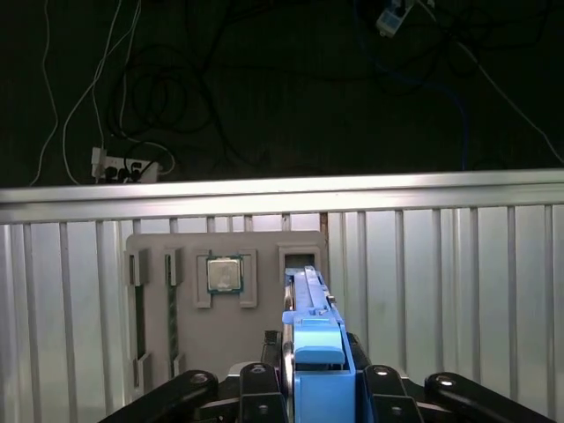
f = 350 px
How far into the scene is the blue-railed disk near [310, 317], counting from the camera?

13.9 cm

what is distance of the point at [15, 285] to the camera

37.1 cm

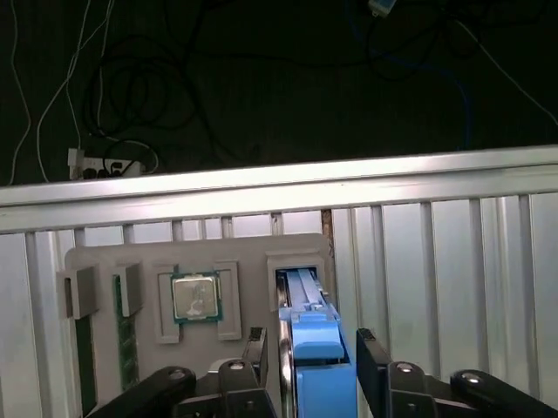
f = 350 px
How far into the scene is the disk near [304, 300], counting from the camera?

16.1 cm

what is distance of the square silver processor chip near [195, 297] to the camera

25.6 cm

